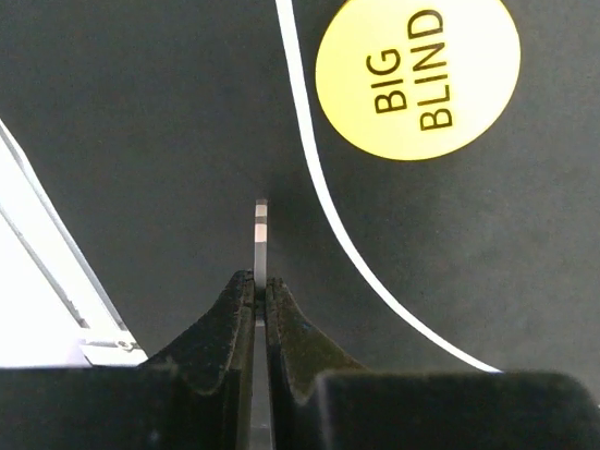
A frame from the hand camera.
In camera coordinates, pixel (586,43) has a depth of 117 mm.
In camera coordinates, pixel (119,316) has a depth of 233 mm.
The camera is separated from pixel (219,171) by 161 mm.
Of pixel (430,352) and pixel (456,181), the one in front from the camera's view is pixel (456,181).
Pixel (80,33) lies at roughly 135 mm from the camera.
